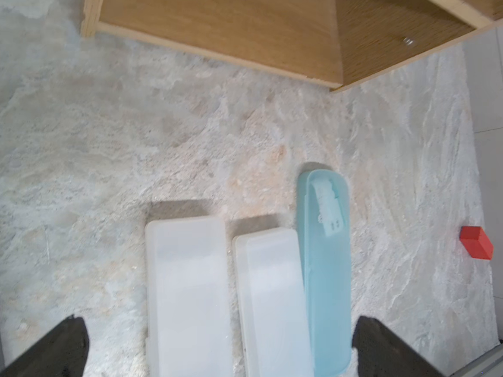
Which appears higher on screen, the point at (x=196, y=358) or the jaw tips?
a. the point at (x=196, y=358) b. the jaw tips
b
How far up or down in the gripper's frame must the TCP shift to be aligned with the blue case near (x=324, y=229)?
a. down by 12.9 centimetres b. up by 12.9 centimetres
a
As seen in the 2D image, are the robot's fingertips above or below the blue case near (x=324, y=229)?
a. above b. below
b
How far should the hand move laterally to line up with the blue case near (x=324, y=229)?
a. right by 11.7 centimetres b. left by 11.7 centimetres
a
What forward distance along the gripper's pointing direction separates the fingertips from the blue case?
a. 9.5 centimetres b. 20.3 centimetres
b
